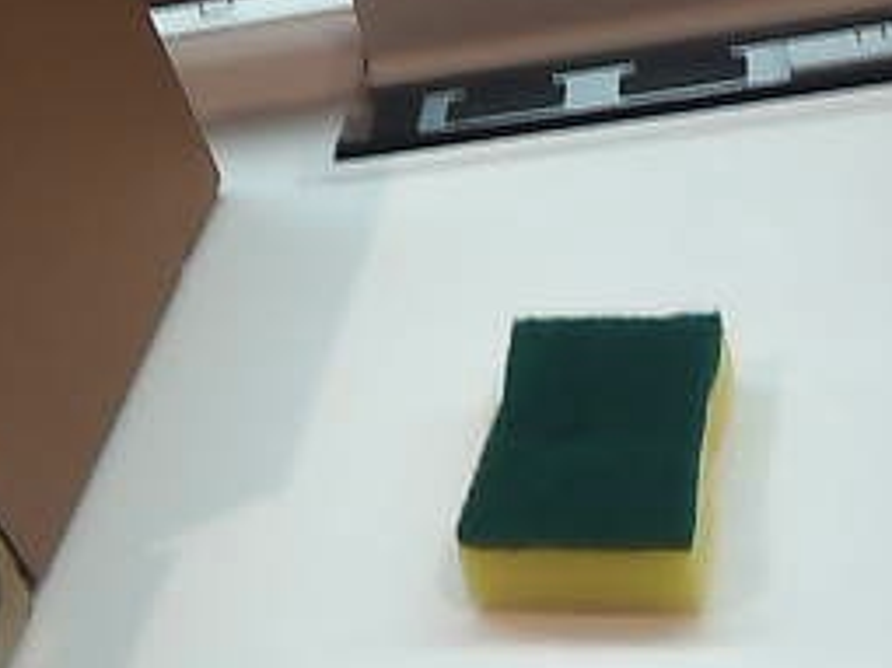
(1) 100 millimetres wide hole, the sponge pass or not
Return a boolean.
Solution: True
